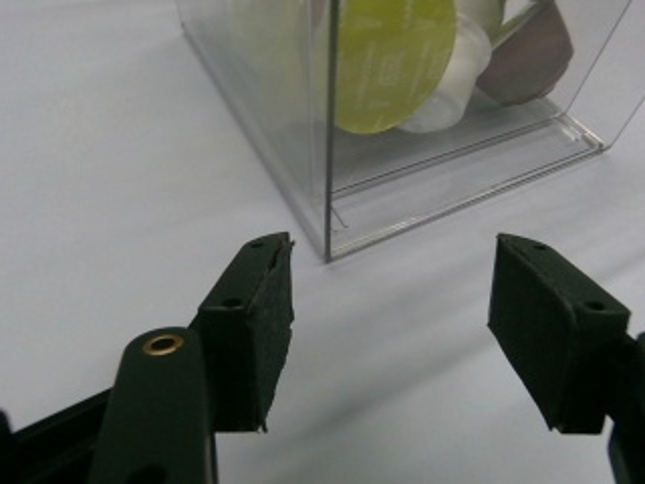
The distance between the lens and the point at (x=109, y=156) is 20.0 centimetres.
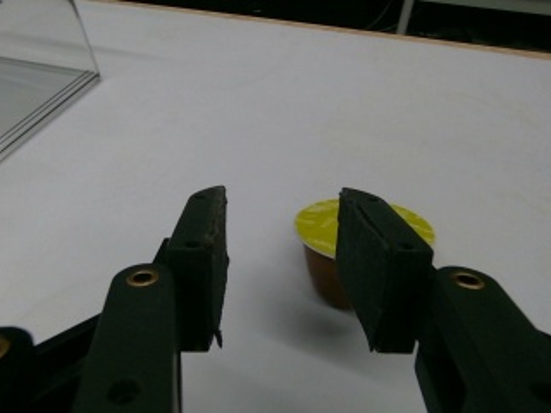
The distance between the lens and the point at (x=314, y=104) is 27.4 centimetres.
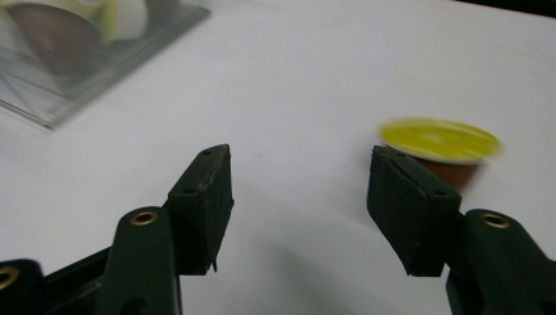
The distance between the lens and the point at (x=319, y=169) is 17.1 centimetres.
